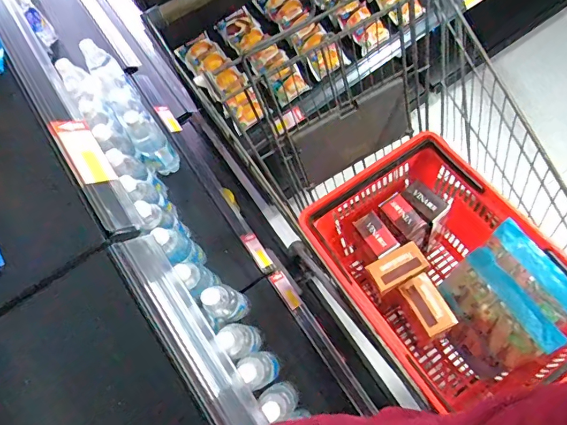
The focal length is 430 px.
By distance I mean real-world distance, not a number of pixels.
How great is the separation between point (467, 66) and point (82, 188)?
27.15 inches

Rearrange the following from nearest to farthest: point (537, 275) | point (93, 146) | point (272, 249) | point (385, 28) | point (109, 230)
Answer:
point (109, 230), point (93, 146), point (537, 275), point (385, 28), point (272, 249)

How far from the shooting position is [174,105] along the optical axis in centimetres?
143.2

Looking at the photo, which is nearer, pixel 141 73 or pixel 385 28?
pixel 385 28

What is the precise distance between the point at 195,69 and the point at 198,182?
31.3 centimetres

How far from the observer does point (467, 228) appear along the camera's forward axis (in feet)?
2.92

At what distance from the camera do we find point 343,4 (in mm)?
1156

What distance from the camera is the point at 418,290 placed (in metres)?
0.76

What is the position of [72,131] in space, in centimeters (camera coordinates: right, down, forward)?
(-24.5, -9.5, 51.9)

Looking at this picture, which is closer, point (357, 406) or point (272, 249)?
point (357, 406)

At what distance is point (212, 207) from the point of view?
3.572 ft

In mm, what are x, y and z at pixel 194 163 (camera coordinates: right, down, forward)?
(-229, -127, 1130)

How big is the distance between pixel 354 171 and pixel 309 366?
0.45 m

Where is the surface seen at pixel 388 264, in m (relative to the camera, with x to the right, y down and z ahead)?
(0.197, 0.097, 0.781)

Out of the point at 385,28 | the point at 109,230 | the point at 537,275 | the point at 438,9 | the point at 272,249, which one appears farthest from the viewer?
the point at 272,249

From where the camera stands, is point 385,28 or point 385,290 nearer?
point 385,290

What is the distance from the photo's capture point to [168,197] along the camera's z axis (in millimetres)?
1093

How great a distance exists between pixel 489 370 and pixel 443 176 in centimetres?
38.4

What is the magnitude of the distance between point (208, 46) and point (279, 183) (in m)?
0.53

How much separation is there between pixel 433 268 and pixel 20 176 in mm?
801

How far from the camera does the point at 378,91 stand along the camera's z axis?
0.85 m

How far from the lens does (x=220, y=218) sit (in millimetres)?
1077

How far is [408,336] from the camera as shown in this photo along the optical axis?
0.90m
